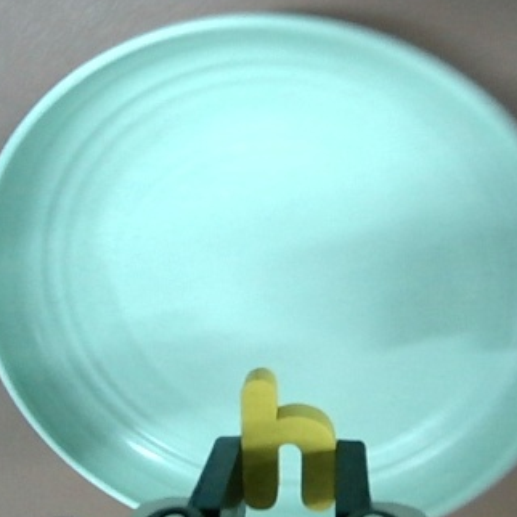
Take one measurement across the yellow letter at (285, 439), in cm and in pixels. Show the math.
True size ≈ 2.3 cm
Endpoints: (241, 439), (334, 439)
Size in the image = 334 − 241 = 93 px
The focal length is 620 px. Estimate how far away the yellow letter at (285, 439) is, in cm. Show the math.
Depth = focal length × true size ÷ size in the image = 620 × 2.3 ÷ 93 = 15.3 cm
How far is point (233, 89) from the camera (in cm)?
19.3
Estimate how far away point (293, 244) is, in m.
0.217
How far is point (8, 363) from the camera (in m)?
0.219
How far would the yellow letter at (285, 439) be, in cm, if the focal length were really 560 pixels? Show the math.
Depth = focal length × true size ÷ size in the image = 560 × 2.3 ÷ 93 = 13.8 cm
